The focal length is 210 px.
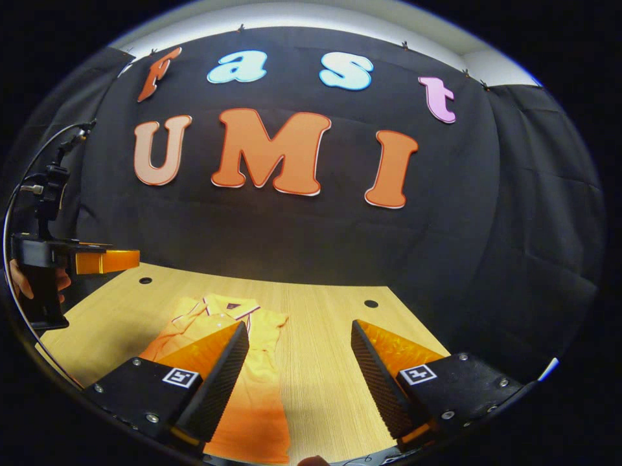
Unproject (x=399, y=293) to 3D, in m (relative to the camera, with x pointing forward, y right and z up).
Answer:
(0.779, 0.375, -0.282)

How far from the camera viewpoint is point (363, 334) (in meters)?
0.120

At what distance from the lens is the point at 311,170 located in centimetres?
60.7

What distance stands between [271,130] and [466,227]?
86.8 centimetres

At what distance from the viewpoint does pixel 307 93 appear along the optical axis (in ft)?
1.679

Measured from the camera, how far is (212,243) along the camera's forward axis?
67.5 centimetres

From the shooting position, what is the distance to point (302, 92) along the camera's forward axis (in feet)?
1.669

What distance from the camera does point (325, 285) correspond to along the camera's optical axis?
0.769 meters

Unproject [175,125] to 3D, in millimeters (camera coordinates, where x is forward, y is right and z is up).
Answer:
(507, -455, 429)

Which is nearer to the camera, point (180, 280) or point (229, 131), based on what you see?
point (229, 131)

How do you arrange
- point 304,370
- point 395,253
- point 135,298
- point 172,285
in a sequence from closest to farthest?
point 304,370
point 135,298
point 172,285
point 395,253

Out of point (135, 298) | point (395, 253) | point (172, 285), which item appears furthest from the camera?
point (395, 253)

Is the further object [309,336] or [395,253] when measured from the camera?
[395,253]

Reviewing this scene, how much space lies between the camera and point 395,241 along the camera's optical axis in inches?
28.27

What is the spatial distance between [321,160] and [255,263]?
1.505ft

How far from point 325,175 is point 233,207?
315 millimetres

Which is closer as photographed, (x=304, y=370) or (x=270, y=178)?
(x=304, y=370)

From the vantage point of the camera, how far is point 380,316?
577 mm

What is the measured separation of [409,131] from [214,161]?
2.158ft

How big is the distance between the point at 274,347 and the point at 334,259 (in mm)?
414

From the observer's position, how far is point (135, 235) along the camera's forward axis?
0.611m

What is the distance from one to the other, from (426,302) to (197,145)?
3.851 ft

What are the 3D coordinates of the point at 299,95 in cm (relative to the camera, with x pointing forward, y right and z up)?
(51.3, -2.6, 49.0)
